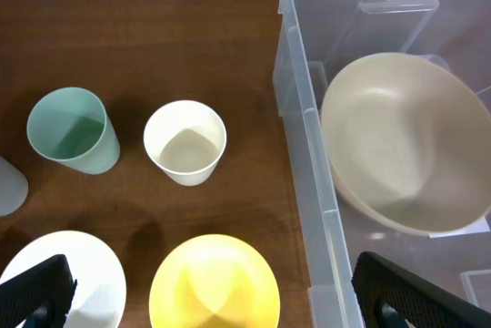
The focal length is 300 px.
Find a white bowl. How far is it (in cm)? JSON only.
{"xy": [414, 141], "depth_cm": 36.9}
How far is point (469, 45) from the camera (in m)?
0.363
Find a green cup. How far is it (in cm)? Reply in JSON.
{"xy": [71, 131], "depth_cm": 34.0}
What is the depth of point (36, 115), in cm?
28.5
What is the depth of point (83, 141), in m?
0.352
